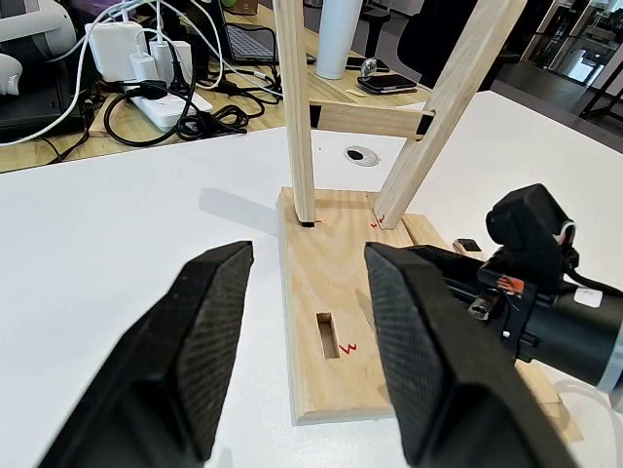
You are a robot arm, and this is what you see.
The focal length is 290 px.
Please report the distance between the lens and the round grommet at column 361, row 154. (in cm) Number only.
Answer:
48.0
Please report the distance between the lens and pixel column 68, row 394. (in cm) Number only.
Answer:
19.3
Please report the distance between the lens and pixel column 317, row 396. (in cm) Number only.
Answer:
19.5
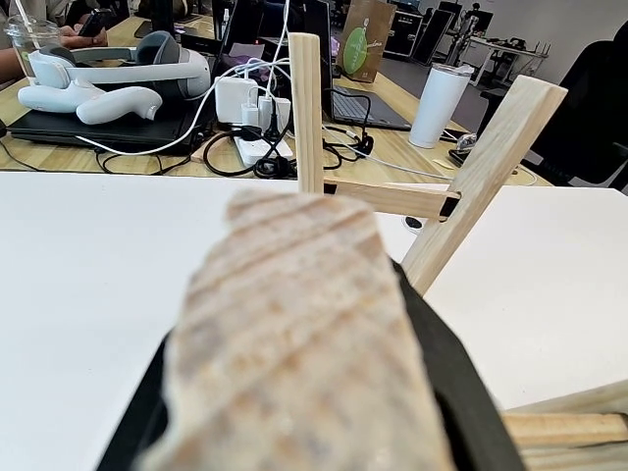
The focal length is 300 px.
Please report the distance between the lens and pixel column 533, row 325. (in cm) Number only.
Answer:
34.6
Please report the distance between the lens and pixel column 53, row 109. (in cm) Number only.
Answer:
47.6
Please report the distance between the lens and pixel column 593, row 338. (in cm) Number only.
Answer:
34.6
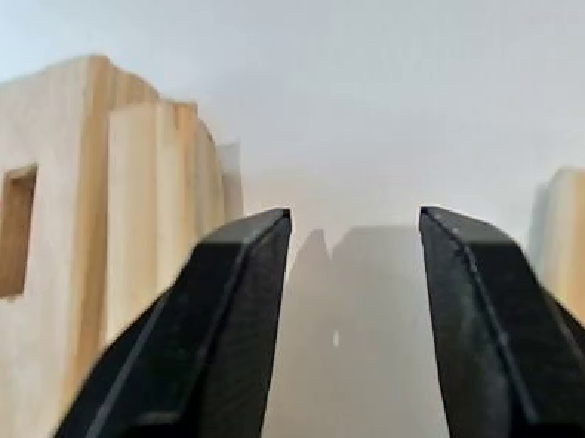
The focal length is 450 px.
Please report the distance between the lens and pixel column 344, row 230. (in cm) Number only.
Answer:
12.0
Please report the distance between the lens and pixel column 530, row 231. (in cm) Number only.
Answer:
10.5
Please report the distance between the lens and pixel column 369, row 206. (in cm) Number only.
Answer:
11.8
